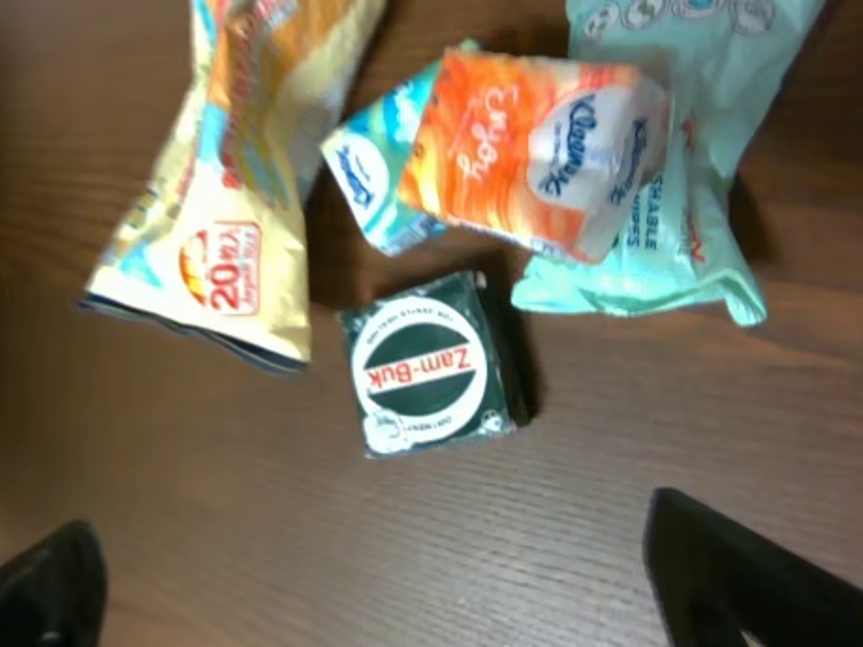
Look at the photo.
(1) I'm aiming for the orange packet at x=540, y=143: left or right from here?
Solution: Right
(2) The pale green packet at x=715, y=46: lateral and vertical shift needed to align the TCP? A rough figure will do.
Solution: 10 cm to the right and 7 cm up
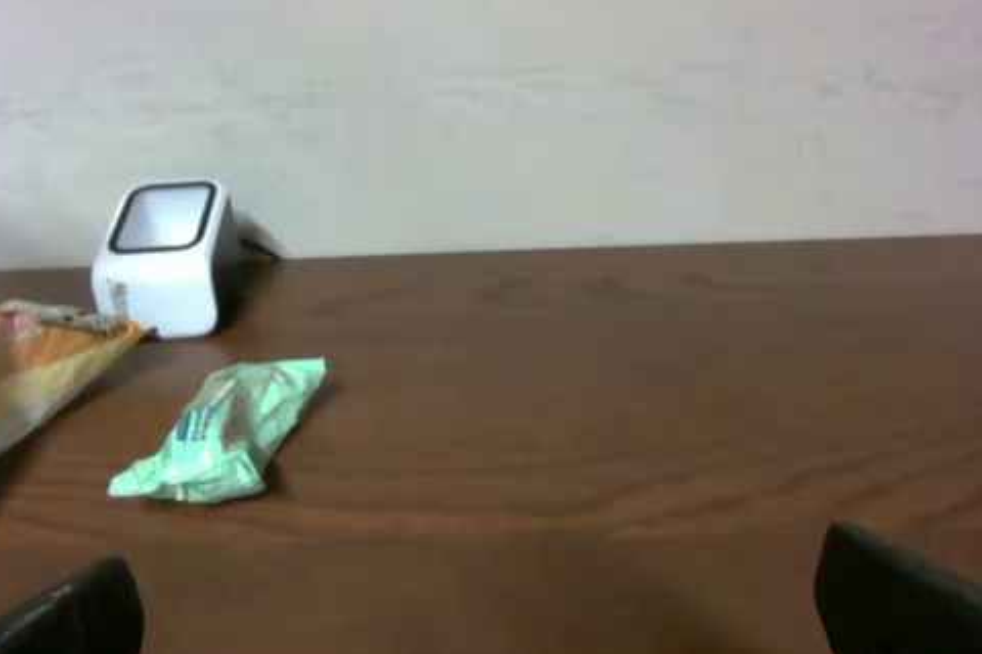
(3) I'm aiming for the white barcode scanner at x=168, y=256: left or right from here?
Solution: Left
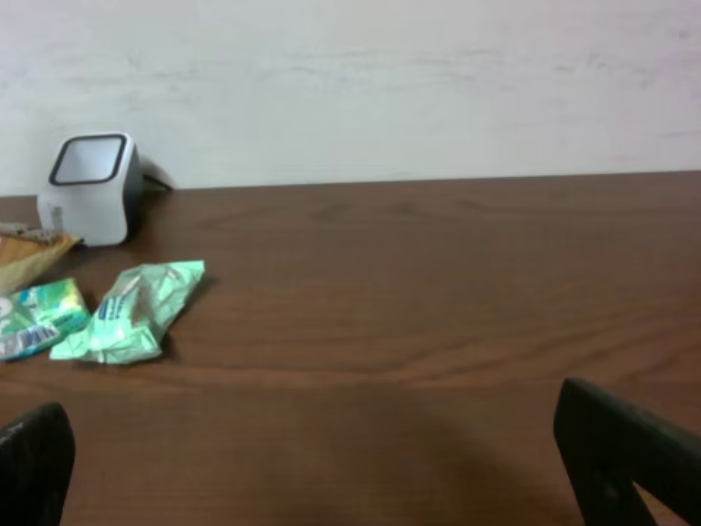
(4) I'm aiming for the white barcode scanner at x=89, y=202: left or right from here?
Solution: Left
